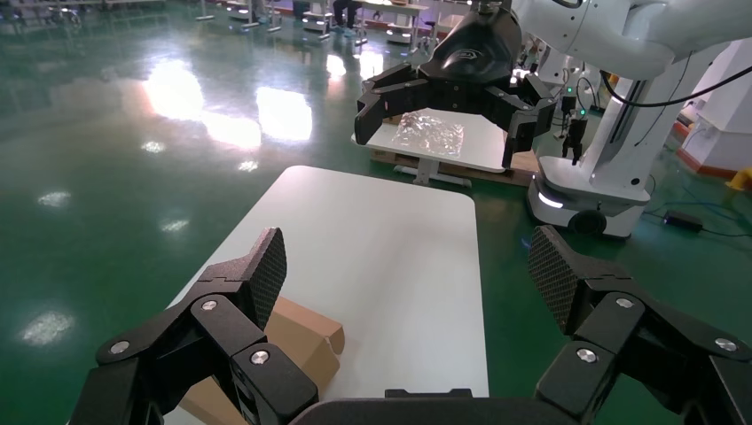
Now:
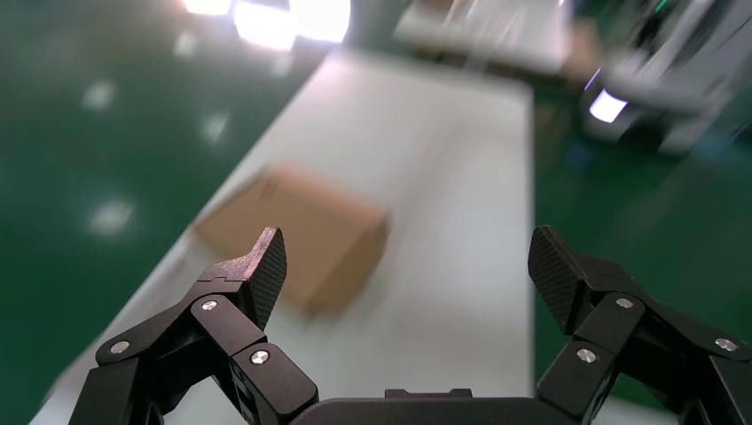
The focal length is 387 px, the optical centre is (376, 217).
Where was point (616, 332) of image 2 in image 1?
on the gripper
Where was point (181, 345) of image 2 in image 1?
on the gripper
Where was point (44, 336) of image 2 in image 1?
out of view
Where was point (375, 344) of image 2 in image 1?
out of view
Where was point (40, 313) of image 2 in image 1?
out of view
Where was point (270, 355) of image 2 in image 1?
on the gripper
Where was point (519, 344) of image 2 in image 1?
out of view
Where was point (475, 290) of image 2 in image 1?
out of view
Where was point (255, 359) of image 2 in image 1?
on the gripper
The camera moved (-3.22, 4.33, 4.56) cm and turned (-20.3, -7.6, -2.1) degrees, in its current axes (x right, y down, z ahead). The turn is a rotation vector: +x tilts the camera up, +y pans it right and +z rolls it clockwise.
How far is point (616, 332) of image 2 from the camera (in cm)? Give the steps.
Same point in image 1: it moves with the camera, so can't triangulate
Estimated depth: about 9.2 cm
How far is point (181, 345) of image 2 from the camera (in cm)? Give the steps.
Same point in image 1: it moves with the camera, so can't triangulate
Estimated depth: about 9.8 cm
